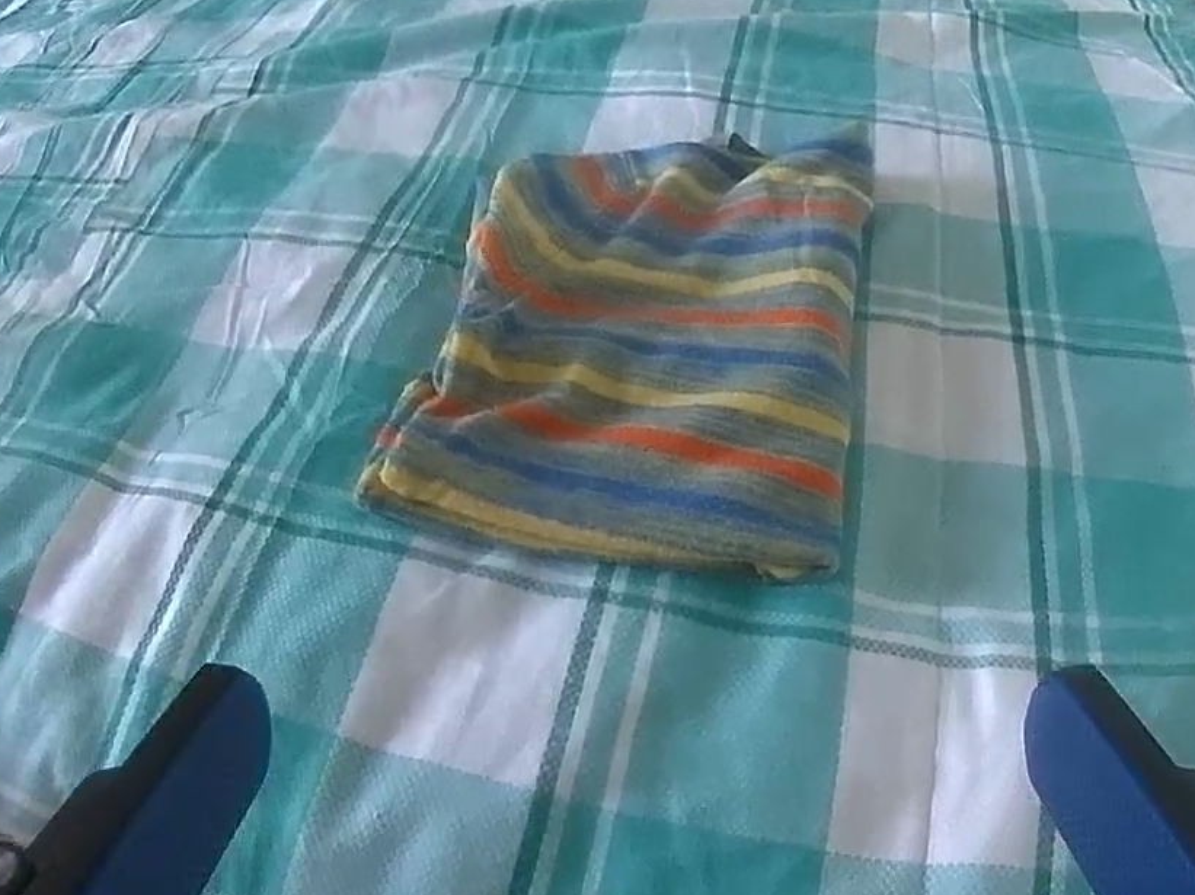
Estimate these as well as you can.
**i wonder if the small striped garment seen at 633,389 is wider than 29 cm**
no

